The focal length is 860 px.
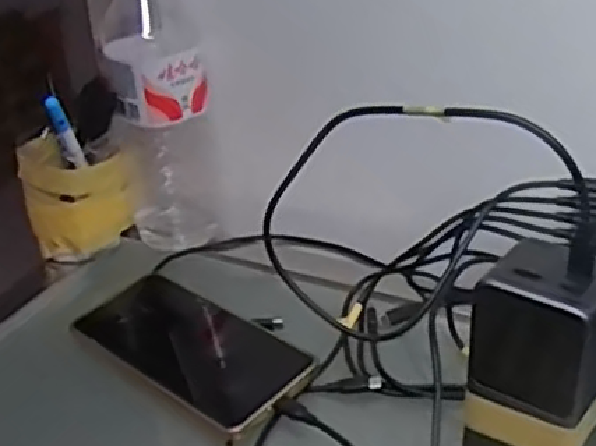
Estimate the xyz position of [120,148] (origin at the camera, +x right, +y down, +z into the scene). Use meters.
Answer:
(-0.125, -0.053, 0.603)

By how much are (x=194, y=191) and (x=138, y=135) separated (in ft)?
0.189

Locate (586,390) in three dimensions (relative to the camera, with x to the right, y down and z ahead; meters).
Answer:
(0.125, 0.073, 0.369)

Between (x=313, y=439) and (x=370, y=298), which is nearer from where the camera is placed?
(x=313, y=439)

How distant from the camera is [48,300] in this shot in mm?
574

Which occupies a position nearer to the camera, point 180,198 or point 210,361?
point 180,198

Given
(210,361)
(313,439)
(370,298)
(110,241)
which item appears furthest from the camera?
(210,361)

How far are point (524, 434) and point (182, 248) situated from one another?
319mm

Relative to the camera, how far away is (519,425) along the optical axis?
0.391 meters

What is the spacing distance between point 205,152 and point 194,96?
0.049m

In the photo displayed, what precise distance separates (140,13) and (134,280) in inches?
6.98

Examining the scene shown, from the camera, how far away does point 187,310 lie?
2.304 feet

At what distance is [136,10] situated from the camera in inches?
22.02

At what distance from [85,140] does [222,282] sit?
13.6 centimetres

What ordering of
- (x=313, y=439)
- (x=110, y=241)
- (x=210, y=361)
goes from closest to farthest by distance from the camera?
1. (x=313, y=439)
2. (x=110, y=241)
3. (x=210, y=361)

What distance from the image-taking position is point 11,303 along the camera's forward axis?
0.568 m

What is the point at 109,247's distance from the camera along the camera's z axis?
24.46 inches

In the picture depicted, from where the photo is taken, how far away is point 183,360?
27.46 inches

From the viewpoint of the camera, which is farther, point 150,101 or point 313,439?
point 150,101

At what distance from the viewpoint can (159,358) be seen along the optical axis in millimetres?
679

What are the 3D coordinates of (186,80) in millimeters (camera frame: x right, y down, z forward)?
(-74, -95, 572)

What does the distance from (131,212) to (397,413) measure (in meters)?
0.255

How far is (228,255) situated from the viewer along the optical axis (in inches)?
24.35
